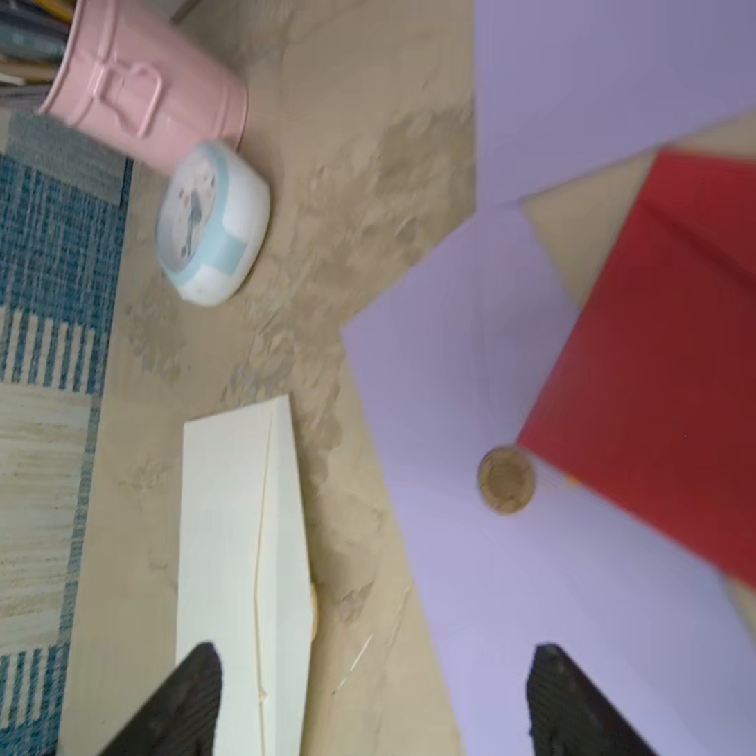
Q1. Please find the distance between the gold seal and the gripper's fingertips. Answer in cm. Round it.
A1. 11

